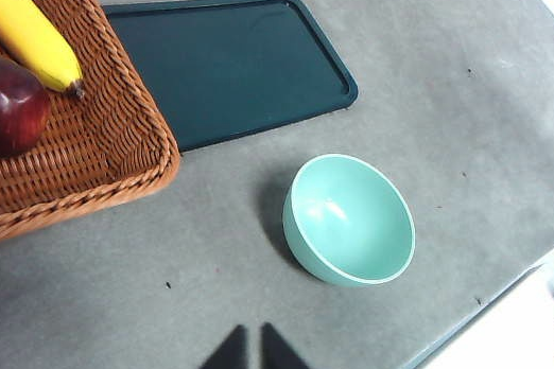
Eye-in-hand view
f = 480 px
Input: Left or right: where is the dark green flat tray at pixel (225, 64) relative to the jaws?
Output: left
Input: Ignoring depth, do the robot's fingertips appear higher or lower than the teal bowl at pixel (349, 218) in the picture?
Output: lower
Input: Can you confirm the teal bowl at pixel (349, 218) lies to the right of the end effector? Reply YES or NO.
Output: YES
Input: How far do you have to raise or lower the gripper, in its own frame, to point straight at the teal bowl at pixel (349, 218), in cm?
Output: down: 8.7 cm
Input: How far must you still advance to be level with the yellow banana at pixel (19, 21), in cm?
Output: 28.2 cm
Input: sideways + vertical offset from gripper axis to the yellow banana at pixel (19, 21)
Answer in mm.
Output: left: 175 mm; up: 85 mm
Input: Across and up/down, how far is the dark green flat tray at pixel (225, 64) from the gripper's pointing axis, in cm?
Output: left: 3.2 cm; up: 5.0 cm
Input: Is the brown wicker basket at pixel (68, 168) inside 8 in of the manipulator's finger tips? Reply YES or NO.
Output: NO
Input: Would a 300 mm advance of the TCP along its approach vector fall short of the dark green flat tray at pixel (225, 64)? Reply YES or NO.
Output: YES
